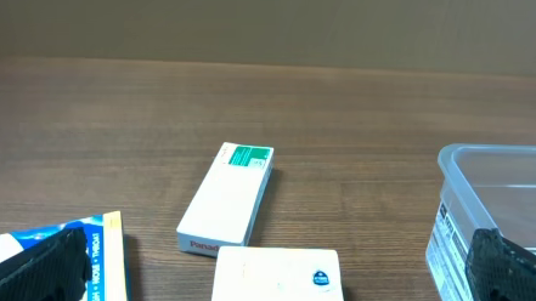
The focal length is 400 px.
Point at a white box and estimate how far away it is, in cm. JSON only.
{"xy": [219, 219], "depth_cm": 30.1}
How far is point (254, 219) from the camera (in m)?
0.318
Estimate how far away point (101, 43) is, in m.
0.599
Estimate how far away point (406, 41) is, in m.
0.608
